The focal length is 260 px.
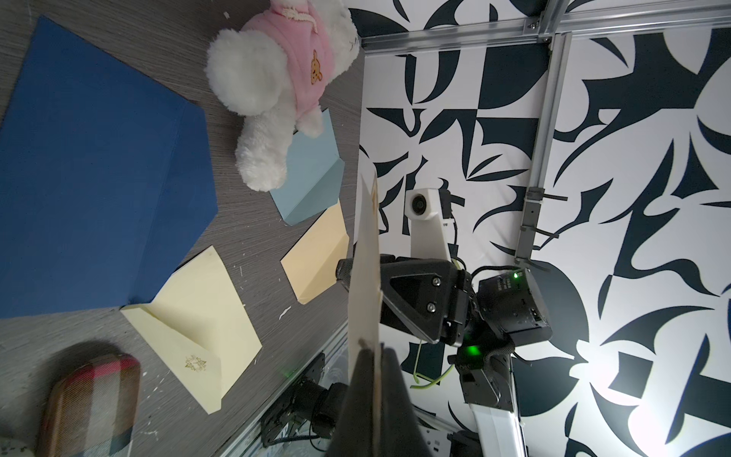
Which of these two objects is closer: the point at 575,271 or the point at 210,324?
the point at 210,324

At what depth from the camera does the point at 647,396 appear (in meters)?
0.572

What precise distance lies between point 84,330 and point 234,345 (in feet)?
0.637

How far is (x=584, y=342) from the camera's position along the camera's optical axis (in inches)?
23.88

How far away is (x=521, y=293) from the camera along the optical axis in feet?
0.838

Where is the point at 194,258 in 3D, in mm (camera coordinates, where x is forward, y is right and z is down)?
(330, -231, 47)

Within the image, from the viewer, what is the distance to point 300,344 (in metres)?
0.576

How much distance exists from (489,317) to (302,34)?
1.260 feet

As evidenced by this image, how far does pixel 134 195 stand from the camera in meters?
0.263

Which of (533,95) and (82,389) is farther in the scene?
(533,95)

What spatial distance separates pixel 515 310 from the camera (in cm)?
25.9

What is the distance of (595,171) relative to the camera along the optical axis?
555 millimetres

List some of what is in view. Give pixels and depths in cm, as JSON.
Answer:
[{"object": "blue envelope", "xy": [98, 178], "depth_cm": 23.7}]

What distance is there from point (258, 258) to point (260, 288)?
5.3 centimetres

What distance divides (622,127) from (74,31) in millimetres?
829

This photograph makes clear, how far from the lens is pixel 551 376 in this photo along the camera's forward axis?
2.118 ft

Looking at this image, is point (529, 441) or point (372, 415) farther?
point (529, 441)

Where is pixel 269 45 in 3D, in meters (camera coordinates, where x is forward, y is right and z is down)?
(0.246, -0.099, -0.157)
